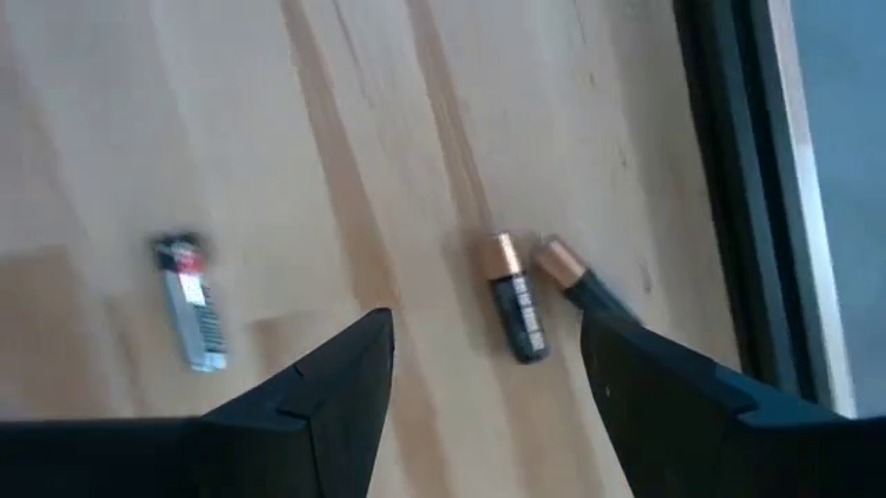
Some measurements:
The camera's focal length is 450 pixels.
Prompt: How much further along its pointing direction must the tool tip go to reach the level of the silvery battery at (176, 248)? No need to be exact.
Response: Along where the gripper points, the separation between its tips and the silvery battery is 5cm.

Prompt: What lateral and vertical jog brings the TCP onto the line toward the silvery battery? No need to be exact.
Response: The gripper is lined up with the silvery battery once it moves 11cm to the left and 0cm up.

